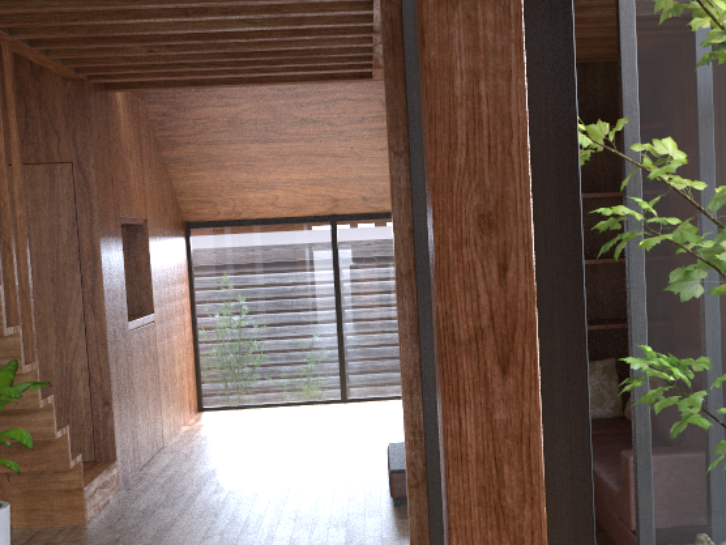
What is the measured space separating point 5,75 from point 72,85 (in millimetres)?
1272

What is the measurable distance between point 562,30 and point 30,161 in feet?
18.9

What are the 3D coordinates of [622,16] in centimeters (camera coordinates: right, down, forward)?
(72, -71, 322)

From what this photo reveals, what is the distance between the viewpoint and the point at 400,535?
5.21 meters

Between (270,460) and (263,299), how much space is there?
2.57 m

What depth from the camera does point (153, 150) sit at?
8391 millimetres

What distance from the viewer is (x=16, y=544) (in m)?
5.55

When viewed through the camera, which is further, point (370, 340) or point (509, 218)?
point (370, 340)

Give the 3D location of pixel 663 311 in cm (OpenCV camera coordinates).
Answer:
(86, 11, 326)

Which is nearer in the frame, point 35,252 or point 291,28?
point 291,28

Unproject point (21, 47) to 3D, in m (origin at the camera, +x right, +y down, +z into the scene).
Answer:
(-1.55, -1.02, 5.47)

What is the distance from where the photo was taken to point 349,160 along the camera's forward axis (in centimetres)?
891

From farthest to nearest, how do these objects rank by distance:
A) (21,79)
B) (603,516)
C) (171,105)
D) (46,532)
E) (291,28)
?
(171,105) > (21,79) > (46,532) > (291,28) > (603,516)

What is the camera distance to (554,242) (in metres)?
1.21

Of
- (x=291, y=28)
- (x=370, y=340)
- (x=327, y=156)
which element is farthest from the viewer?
(x=370, y=340)

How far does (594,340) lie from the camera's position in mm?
7009

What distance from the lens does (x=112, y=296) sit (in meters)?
6.80

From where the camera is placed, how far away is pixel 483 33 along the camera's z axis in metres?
1.14

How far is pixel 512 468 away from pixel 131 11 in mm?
4118

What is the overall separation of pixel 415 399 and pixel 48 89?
4.02m

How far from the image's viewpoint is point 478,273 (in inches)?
45.3

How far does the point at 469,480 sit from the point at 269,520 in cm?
465

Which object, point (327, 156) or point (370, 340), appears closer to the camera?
point (327, 156)
